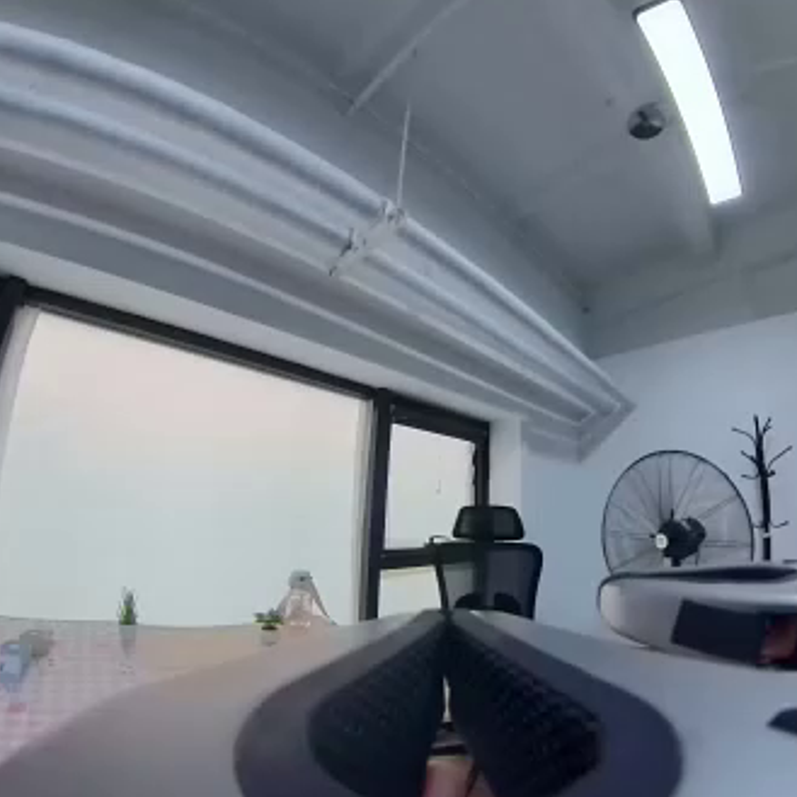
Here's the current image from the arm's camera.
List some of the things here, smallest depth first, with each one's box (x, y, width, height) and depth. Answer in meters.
1. black electric fan: [601, 451, 152, 123]; 1.473 m
2. black office chair: [431, 506, 112, 112]; 1.686 m

